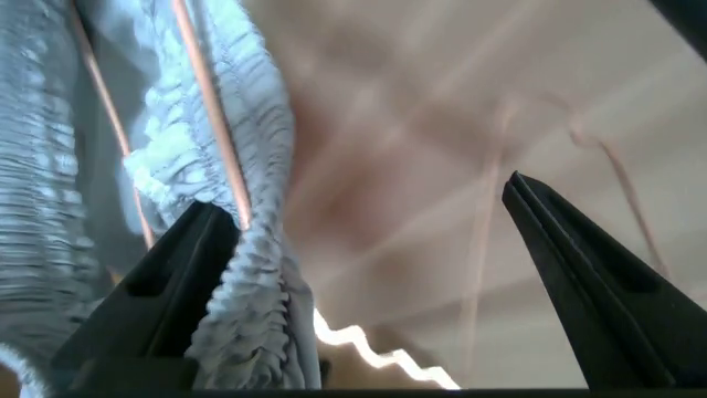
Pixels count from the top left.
Depth estimate for point [656, 46], please. Round it.
29 centimetres
Estimate the distance from the camera to point [645, 25]. Round it.
28 centimetres
